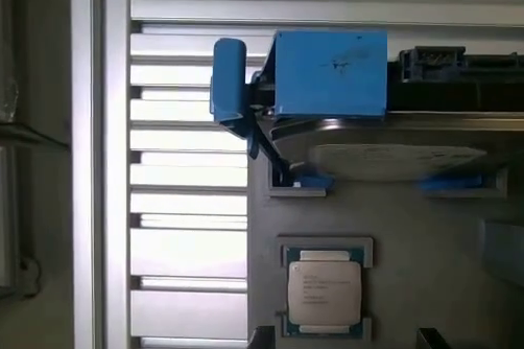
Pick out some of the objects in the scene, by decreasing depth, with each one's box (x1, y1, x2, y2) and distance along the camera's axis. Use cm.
blue drive bracket: [264, 31, 387, 119], 9.4 cm
blue drive bracket: [210, 39, 290, 185], 9.0 cm

